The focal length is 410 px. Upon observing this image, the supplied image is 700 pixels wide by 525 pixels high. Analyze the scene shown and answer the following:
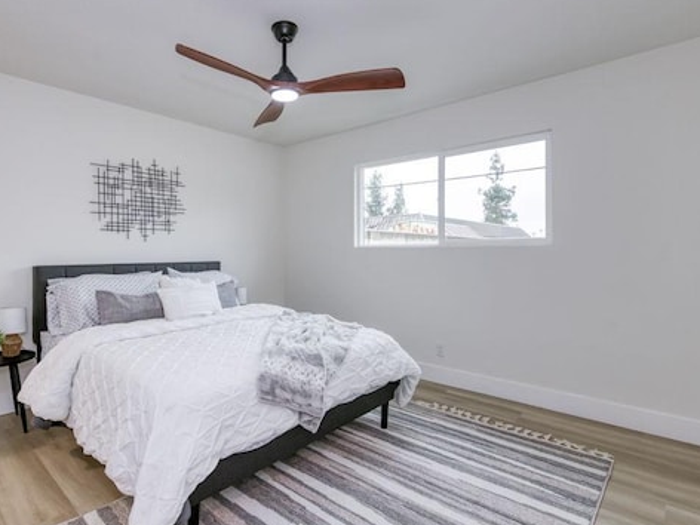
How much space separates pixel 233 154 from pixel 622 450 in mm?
4483

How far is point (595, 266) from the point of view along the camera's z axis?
11.1 ft

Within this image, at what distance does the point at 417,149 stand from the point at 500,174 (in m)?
0.87

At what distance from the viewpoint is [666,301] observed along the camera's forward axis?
10.3ft

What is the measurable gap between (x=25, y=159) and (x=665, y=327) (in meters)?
5.04

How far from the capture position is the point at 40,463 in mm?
2320

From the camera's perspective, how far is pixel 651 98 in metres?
3.15

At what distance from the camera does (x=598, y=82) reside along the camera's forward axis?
3.33 meters

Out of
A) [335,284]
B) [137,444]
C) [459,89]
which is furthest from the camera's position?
[335,284]

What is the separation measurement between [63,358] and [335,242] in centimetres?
310

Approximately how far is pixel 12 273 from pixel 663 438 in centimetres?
503

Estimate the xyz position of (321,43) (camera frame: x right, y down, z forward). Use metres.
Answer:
(-0.21, -1.47, 2.72)

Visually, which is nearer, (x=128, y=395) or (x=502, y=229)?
(x=128, y=395)

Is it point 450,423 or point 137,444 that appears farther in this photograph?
point 450,423

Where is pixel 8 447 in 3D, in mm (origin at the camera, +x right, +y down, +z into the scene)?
(-2281, 1231, 2493)

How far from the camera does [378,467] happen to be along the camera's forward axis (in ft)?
8.15

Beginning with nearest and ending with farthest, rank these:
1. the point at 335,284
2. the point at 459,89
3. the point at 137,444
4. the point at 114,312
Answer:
the point at 137,444, the point at 114,312, the point at 459,89, the point at 335,284

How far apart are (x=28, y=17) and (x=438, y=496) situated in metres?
3.64

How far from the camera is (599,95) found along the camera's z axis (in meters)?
3.33

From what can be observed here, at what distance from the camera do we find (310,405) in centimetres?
211

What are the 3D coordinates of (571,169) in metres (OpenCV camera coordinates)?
(1.73, -0.74, 3.46)

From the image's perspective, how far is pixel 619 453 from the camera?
2.87 metres

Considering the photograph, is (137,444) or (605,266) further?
(605,266)
